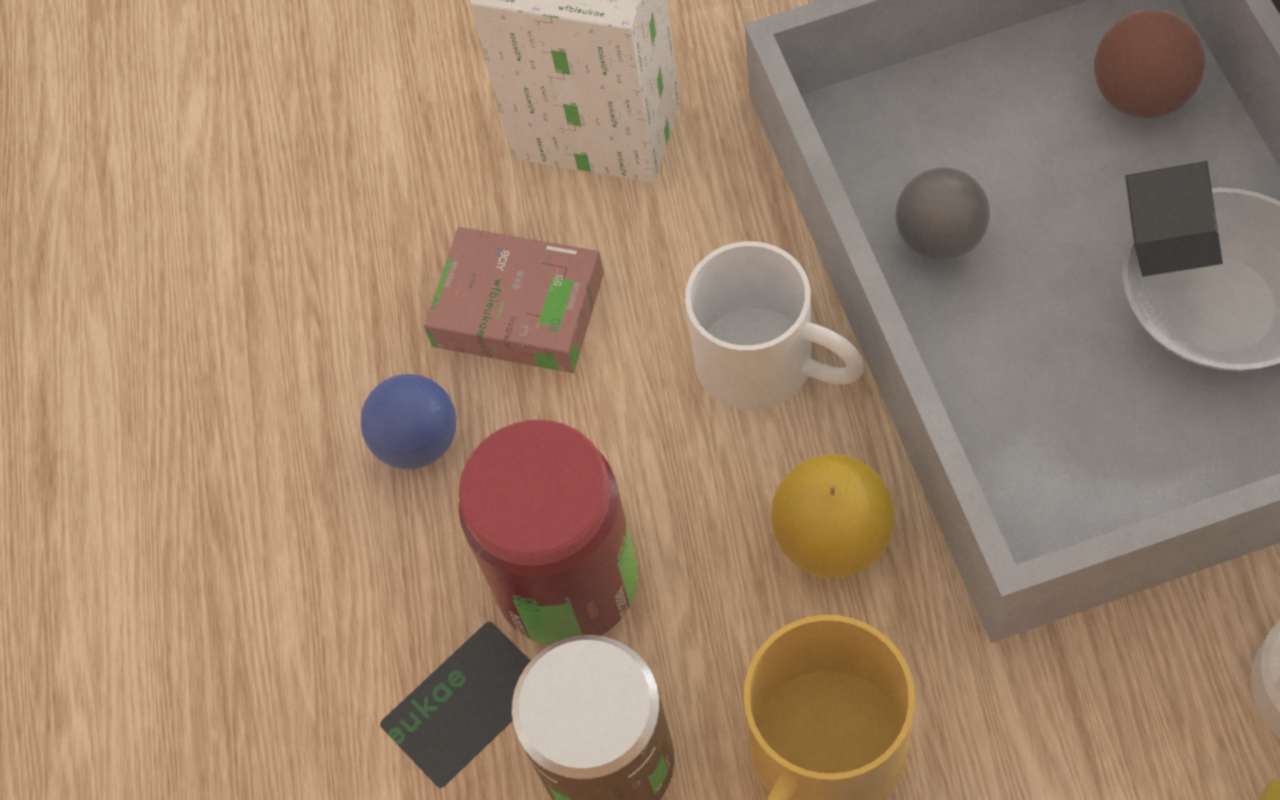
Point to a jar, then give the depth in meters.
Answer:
(548, 530), 0.924 meters

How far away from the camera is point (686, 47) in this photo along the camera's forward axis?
4.003 ft

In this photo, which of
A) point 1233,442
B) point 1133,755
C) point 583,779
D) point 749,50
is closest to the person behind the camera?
point 583,779

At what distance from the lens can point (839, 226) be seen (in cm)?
106.0

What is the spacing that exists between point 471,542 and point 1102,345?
0.41 m

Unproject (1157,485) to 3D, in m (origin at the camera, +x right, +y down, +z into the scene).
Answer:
(0.297, 0.049, 1.047)

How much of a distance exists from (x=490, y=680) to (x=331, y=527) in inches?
5.49

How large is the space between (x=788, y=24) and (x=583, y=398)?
0.26 meters

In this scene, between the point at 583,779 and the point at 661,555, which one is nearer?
the point at 583,779

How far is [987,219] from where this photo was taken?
1.09 m

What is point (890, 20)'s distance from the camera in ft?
3.78

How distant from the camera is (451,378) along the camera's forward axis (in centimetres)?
112.5

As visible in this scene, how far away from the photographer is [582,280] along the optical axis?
1114 mm

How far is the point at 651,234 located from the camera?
1157 millimetres

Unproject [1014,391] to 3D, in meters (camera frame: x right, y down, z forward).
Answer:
(0.222, -0.005, 1.082)

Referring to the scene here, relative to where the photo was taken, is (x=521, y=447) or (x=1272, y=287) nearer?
(x=521, y=447)

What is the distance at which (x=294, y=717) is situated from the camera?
1.04 metres

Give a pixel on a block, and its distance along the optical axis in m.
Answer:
(1173,219), 1.027 m

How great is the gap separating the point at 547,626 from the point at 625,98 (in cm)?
32.2
